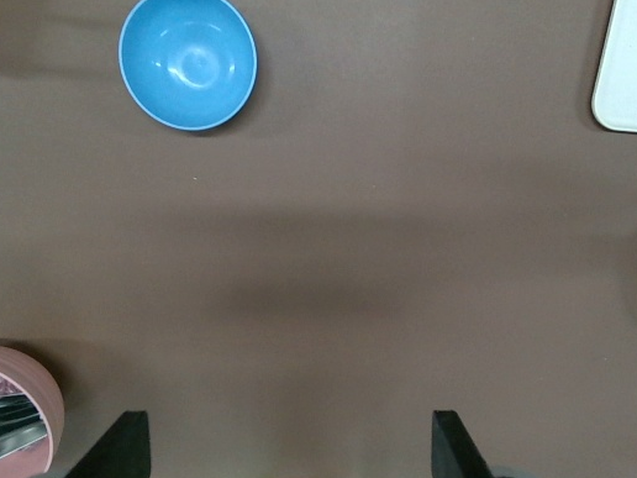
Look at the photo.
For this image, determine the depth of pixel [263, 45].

The z-distance from the camera to pixel [263, 45] is 20.1 inches.

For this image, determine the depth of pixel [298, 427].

The z-distance from the camera to pixel [298, 427] is 25.2 inches.

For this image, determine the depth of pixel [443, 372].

The z-distance from the camera to pixel [443, 372] is 24.5 inches.

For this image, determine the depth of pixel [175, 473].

The z-distance from the camera to pixel [175, 473] is 25.9 inches.

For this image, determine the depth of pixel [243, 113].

The z-distance from the camera to pixel [243, 113] is 20.9 inches.

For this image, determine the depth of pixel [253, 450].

The z-distance from the camera to pixel [253, 450] is 25.6 inches.

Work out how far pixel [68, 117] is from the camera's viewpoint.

The camera depth at pixel [68, 117] is 20.8 inches.

